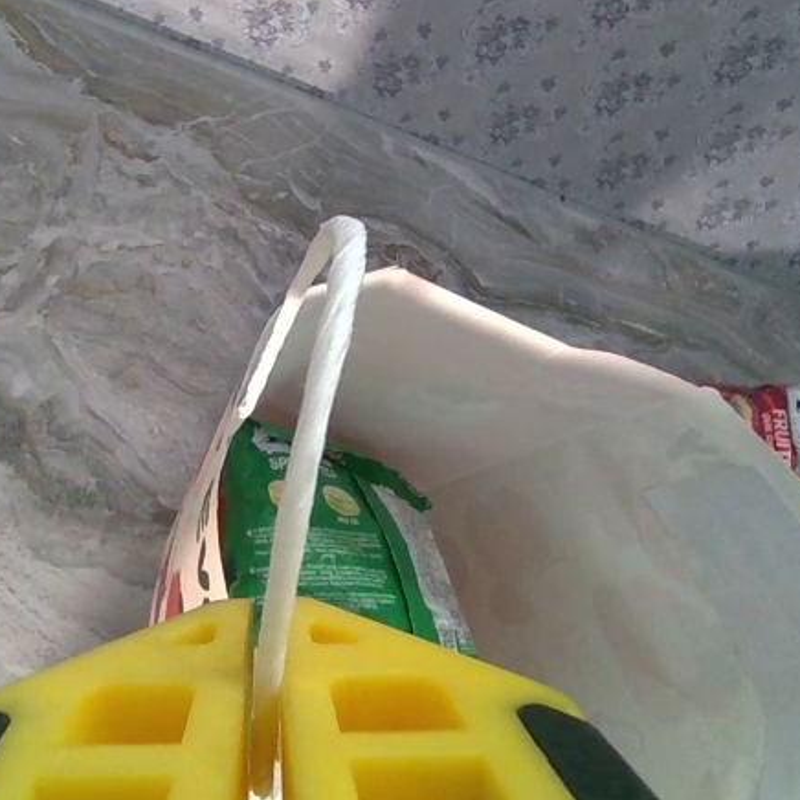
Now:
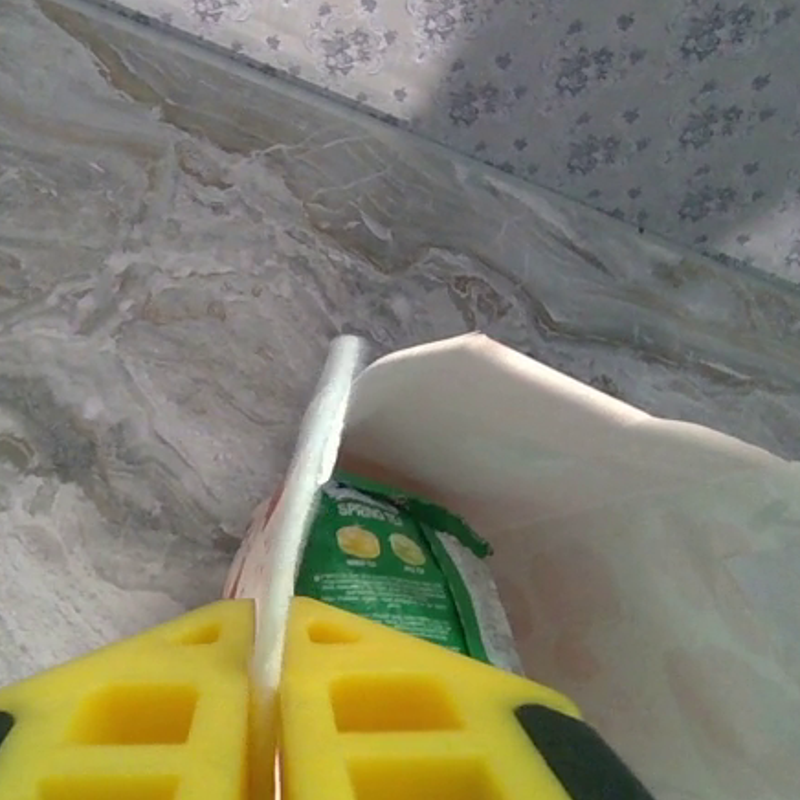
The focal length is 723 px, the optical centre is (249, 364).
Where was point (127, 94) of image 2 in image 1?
[46, 66]
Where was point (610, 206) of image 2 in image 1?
[532, 175]
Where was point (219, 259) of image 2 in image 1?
[147, 232]
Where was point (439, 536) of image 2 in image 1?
[374, 488]
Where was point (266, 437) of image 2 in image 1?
[201, 408]
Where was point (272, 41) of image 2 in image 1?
[194, 12]
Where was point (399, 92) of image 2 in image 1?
[323, 63]
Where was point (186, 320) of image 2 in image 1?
[115, 293]
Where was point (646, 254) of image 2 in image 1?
[568, 220]
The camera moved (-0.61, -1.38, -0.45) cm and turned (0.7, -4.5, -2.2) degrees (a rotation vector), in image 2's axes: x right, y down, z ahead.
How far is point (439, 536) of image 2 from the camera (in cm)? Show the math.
In image 1: (374, 488)
Lens distortion: small
Corrected for the turn = (374, 488) rotated by (-0.7, 4.5, 2.2) degrees = (429, 505)
Disparity in y = 505 - 536 = -31 px
Pixels from centre = 505 - 364 = 141 px
Depth = (focal length * move down - pixels from centre * move ahead) / disparity = (723 * (-1.38) - 141 * (-0.45)) / (-31) = (-997.74 - (-63.45)) / (-31) = -934.29 / (-31) = 30.1 cm
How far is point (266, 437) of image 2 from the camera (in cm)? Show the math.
In image 1: (201, 408)
Lens distortion: small
Corrected for the turn = (201, 408) rotated by (-0.7, 4.5, 2.2) degrees = (256, 416)
Disparity in y = 416 - 437 = -21 px
Pixels from centre = 416 - 364 = 52 px
Depth = (focal length * move down - pixels from centre * move ahead) / disparity = (723 * (-1.38) - 52 * (-0.45)) / (-21) = (-997.74 - (-23.4)) / (-21) = -974.34 / (-21) = 46.4 cm
